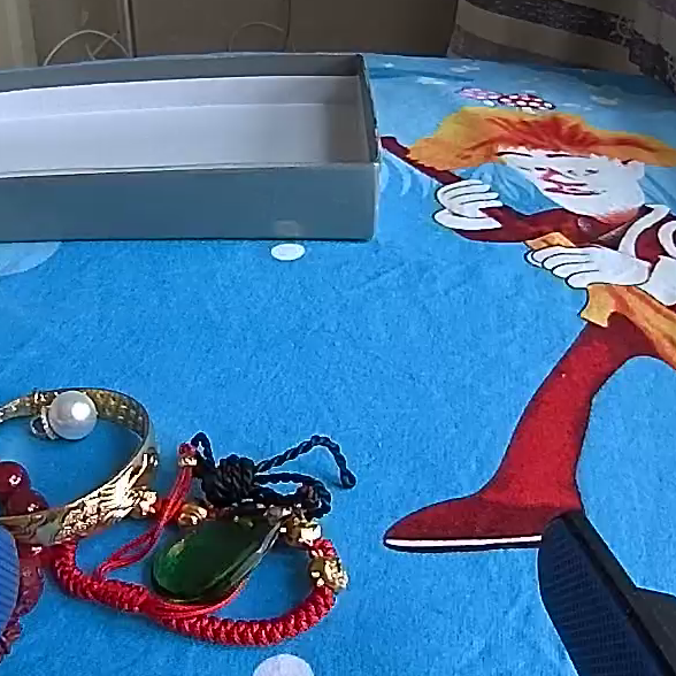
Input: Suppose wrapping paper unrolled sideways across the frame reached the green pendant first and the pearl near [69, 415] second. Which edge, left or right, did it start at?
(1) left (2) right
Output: 2
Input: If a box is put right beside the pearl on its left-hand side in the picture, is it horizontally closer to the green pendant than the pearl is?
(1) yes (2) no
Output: 2
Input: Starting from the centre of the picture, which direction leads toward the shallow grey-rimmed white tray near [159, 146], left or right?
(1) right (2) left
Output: 2
